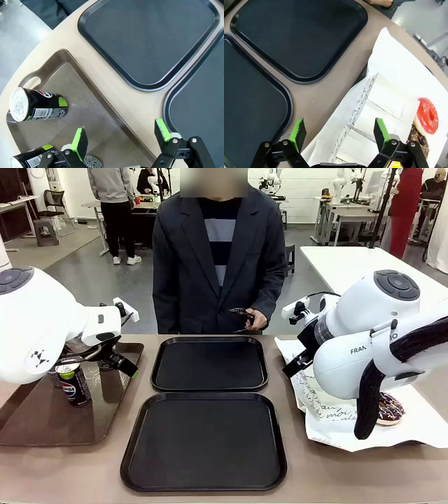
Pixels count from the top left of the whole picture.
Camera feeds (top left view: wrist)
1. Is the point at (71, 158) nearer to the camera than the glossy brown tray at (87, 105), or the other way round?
The point at (71, 158) sits closer.
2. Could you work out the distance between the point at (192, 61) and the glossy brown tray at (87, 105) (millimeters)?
It comes to 243 millimeters.
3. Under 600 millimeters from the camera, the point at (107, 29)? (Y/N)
Y
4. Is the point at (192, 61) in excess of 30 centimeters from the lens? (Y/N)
N
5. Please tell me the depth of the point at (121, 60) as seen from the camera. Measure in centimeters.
Roughly 25.3 centimeters from the viewpoint.
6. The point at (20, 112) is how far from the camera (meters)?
That's 0.146 meters.
